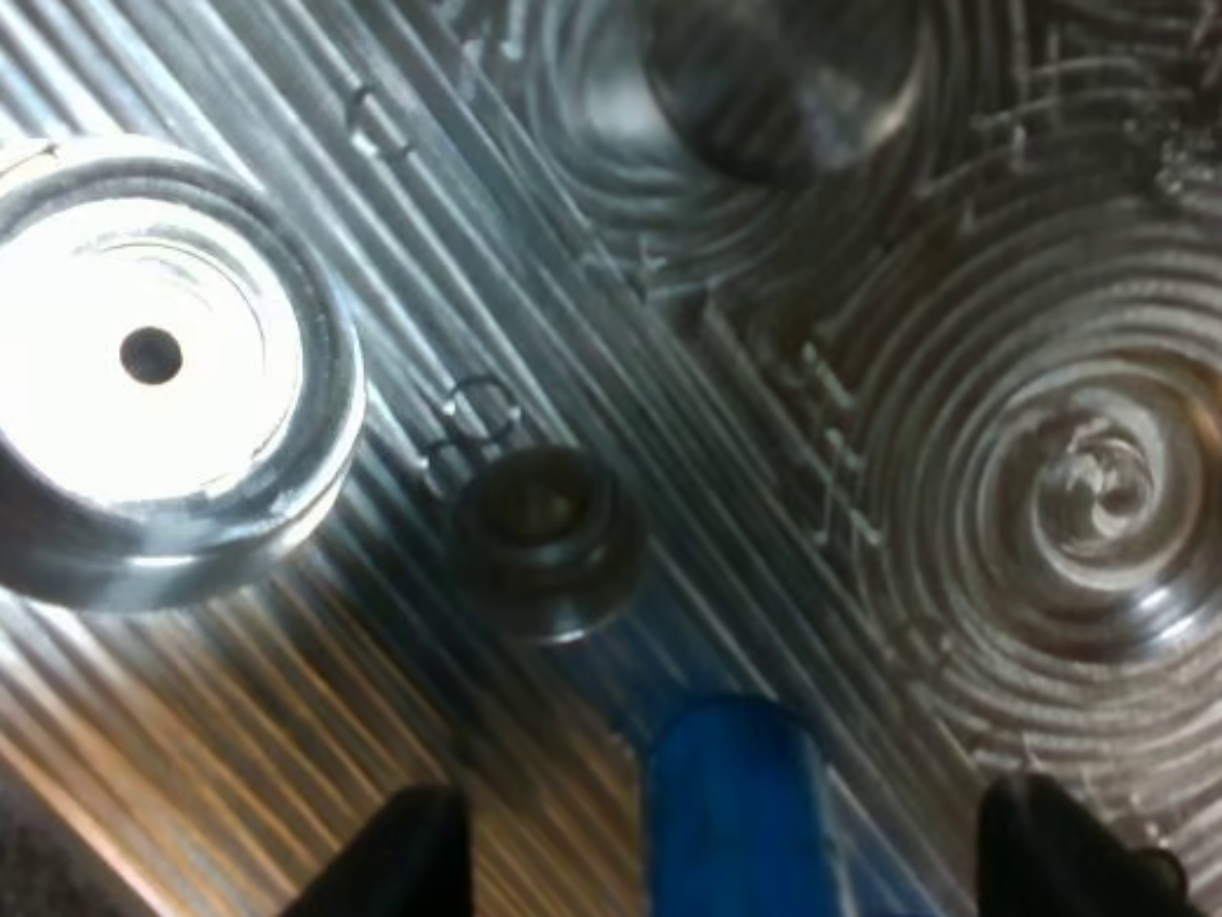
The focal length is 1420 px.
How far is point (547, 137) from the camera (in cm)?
12.3
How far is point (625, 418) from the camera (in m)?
0.129
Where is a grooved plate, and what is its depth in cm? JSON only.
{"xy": [233, 714], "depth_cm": 13.1}
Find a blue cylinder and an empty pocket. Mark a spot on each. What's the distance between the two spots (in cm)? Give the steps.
Blue cylinder: pixel (735, 805), depth ≈ 12.2 cm
Empty pocket: pixel (1096, 500), depth ≈ 13.8 cm
Difference across the image ≈ 4.4 cm
Depth difference = 13.8 - 12.2 = 1.6 cm
Straight-line distance = √(difference across the image² + depth difference²) = √(4.4² + 1.6²) = 4.7 cm
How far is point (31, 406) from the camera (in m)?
0.124
